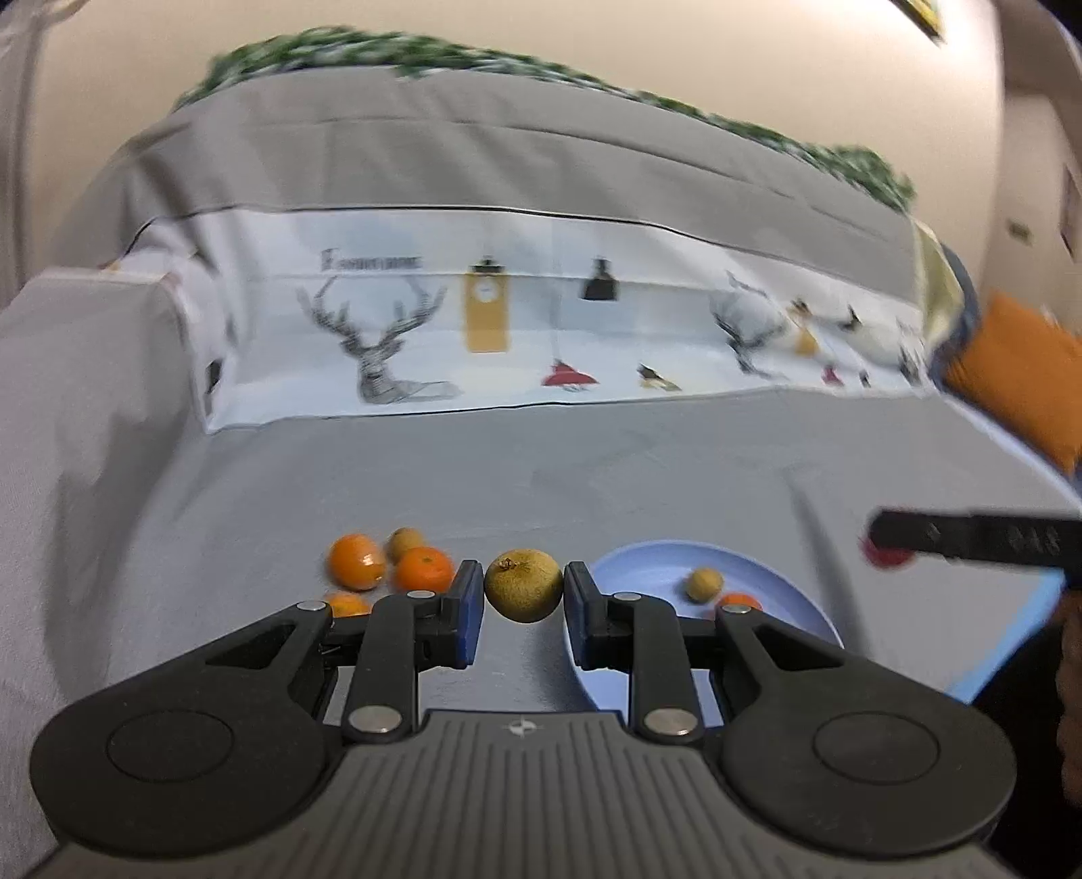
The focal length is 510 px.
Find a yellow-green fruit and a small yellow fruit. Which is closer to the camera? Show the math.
Yellow-green fruit: at (524, 581), depth ≈ 13.7 cm
Small yellow fruit: at (704, 584), depth ≈ 33.8 cm
Depths: 13.7 < 33.8
Answer: yellow-green fruit
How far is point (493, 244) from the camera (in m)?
0.636
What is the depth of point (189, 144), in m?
0.438
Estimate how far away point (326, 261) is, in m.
0.561
